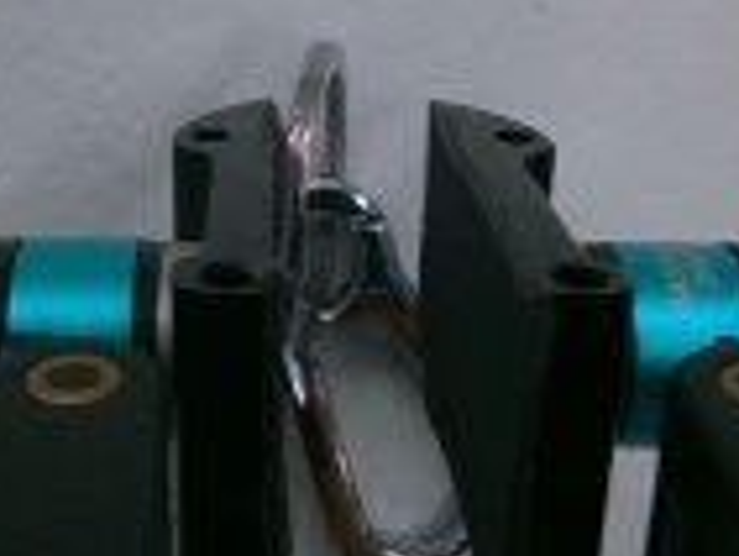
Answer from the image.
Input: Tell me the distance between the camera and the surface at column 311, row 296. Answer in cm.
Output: roughly 11.6 cm
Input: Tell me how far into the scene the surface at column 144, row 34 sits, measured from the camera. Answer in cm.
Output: roughly 12.4 cm
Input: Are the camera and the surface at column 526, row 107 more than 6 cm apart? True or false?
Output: true
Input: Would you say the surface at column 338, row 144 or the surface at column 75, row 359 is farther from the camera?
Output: the surface at column 338, row 144
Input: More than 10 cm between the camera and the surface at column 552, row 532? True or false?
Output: false
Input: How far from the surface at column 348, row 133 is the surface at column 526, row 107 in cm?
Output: roughly 2.1 cm
